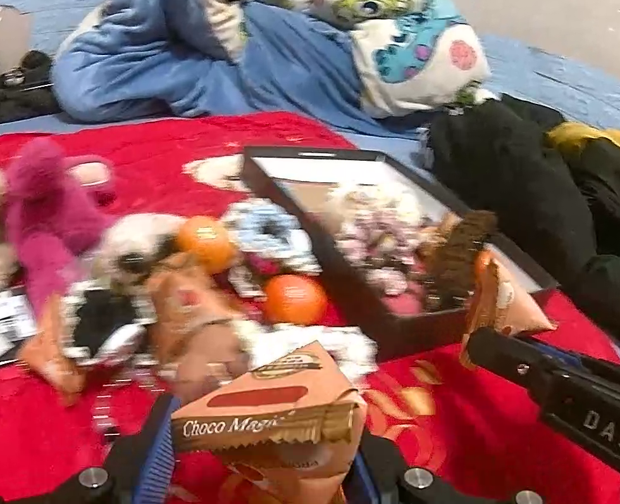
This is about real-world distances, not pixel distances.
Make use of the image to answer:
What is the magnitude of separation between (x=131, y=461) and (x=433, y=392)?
190 millimetres

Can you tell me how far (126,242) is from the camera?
0.174 metres

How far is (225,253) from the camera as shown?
239 mm

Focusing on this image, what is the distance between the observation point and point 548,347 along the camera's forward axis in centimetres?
16.0

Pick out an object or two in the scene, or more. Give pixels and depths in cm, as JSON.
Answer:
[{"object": "magenta plush", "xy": [50, 216], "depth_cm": 20.4}, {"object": "orange Choco Magic snack packet", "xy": [272, 425], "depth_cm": 8.2}]

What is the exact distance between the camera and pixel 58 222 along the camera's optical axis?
0.678ft

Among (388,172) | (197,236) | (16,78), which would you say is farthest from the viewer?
(16,78)

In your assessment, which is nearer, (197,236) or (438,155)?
(197,236)

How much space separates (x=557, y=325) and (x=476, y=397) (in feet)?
0.556

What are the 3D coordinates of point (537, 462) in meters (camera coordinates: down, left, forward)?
(0.121, -0.147, 0.183)

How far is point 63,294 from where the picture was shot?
16.2cm

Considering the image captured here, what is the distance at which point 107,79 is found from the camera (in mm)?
647

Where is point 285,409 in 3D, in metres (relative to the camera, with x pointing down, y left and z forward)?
(0.037, 0.005, 0.085)

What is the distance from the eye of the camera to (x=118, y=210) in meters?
0.350

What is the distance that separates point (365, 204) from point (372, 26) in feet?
2.602

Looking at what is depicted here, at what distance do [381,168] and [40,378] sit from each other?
0.486 m

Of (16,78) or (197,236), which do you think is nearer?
(197,236)

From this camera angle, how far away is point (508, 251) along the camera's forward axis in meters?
0.369
